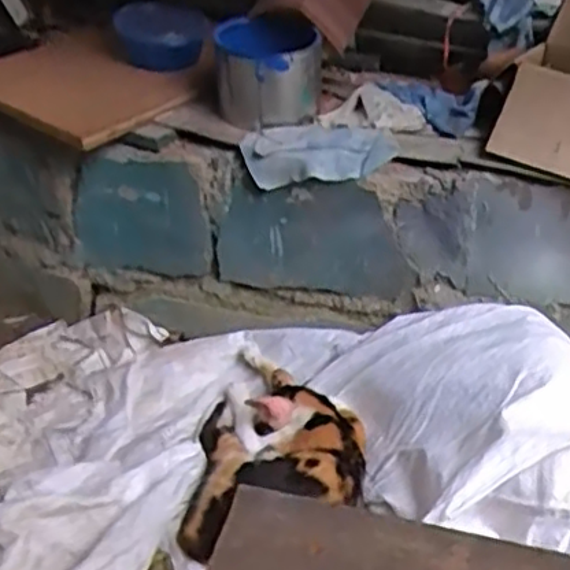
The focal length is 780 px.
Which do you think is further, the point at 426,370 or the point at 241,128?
the point at 241,128

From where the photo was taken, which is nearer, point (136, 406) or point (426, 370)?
point (426, 370)

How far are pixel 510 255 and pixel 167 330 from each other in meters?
0.555

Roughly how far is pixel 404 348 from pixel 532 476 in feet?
0.981

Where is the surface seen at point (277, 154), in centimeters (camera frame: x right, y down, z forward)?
(-1.0, -18.4, 112.0)

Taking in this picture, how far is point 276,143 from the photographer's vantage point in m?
1.124

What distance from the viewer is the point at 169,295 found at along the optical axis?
4.139ft

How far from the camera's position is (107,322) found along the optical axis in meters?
1.328

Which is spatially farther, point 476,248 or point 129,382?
point 129,382

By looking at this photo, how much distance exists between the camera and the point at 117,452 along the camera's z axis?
111.5 centimetres

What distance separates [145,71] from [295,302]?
0.438m

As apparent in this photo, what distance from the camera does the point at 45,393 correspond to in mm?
1255

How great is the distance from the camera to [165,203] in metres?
1.166

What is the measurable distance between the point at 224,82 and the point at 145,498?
23.70 inches

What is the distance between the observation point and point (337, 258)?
3.835ft

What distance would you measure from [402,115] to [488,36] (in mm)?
203

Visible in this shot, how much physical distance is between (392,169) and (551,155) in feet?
0.708

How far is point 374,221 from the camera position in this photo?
3.658 ft

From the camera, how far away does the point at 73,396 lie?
1.244 m

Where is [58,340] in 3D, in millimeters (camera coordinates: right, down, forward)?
(-383, 95, 1355)

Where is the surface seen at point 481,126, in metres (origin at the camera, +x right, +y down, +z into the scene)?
(0.275, -0.221, 1.088)
